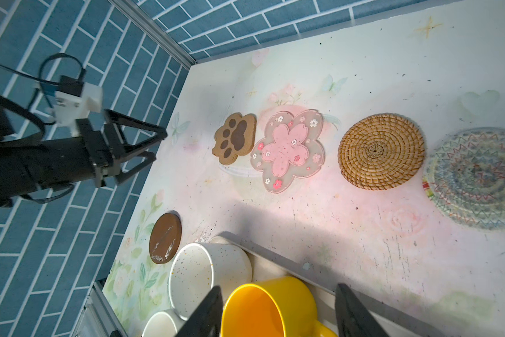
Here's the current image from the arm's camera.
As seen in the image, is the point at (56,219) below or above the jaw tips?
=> above
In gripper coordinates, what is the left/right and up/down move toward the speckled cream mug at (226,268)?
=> left: 6.7 cm, down: 13.0 cm
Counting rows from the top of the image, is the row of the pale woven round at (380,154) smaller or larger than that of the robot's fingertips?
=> smaller
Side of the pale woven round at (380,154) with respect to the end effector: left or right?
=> right
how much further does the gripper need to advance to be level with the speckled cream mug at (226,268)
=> ~12.6 cm
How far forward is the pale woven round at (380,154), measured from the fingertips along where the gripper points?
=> ~20.0 cm
